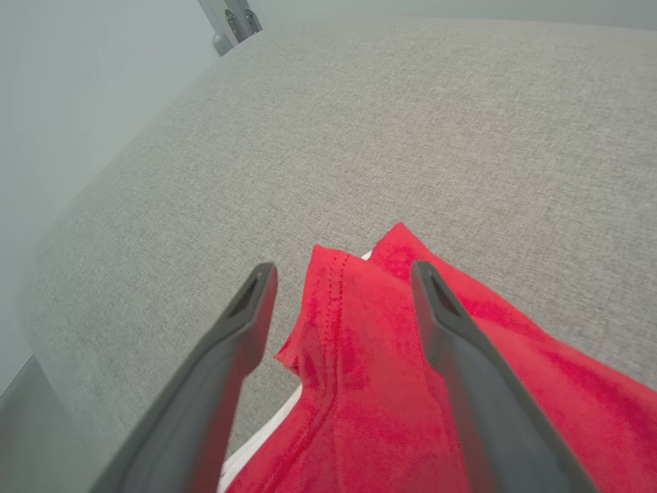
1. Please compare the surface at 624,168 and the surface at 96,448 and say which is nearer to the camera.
the surface at 624,168
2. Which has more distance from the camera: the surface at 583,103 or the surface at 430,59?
the surface at 430,59
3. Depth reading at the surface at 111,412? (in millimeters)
about 227 millimeters
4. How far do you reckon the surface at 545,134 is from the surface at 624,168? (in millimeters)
about 47 millimeters
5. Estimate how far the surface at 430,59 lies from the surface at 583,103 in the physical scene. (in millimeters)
about 126 millimeters
